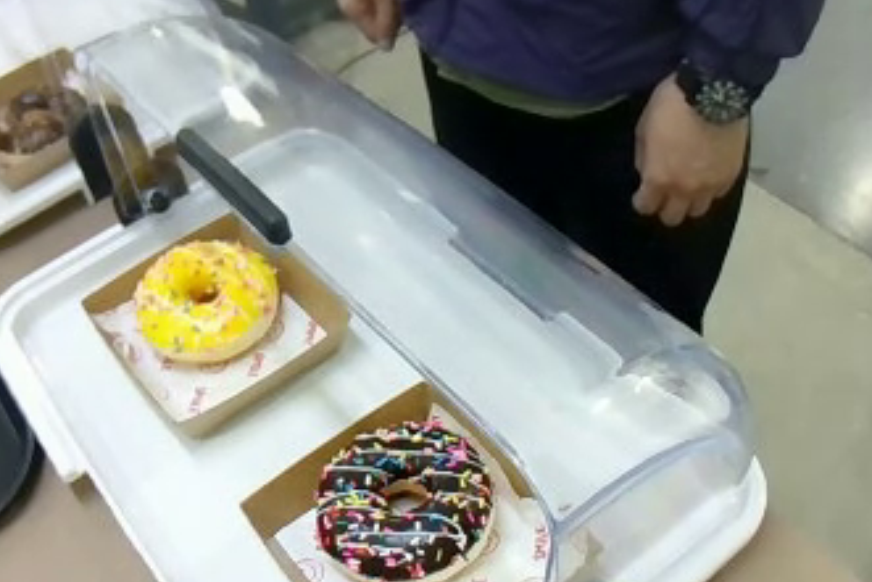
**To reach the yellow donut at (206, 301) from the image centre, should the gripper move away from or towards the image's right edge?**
away from

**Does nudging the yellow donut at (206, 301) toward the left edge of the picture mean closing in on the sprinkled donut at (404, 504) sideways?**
no

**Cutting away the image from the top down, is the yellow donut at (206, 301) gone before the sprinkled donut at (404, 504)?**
yes

